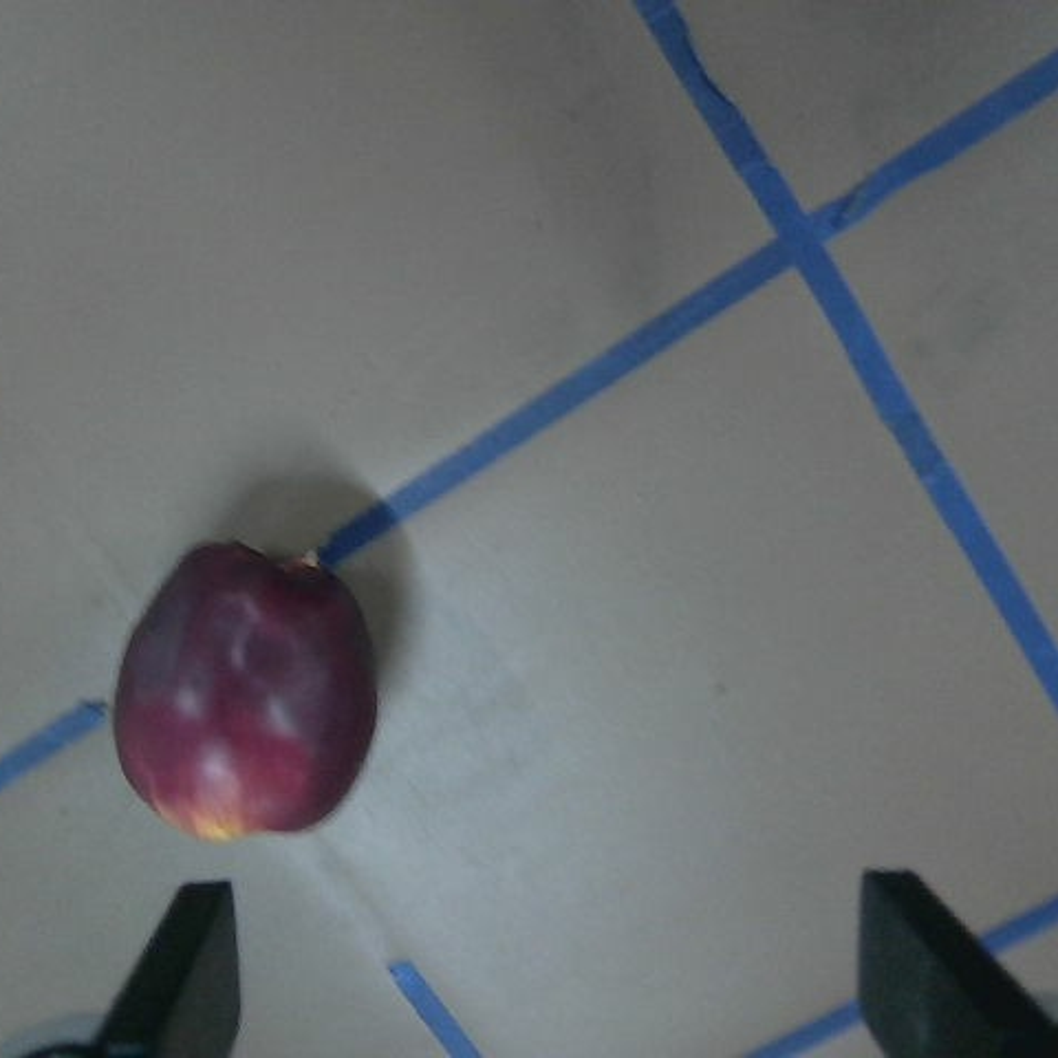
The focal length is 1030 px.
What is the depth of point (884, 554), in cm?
32.8
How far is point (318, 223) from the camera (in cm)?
31.7
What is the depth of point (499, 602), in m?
0.340
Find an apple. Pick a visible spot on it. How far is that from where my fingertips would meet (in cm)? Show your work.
Where the fingertips would meet: pixel (540, 898), depth ≈ 16.0 cm
Apple: pixel (247, 677), depth ≈ 28.6 cm
Forward = object depth − fingertip depth = 28.6 − 16.0 = 12.6 cm
Right of the fingertips ≈ -7.2 cm
Down from the fingertips ≈ -1.6 cm
Total distance = √(forward² + right² + down²) = √(12.6² + (-7.2)² + (-1.6)²) = 14.6 cm
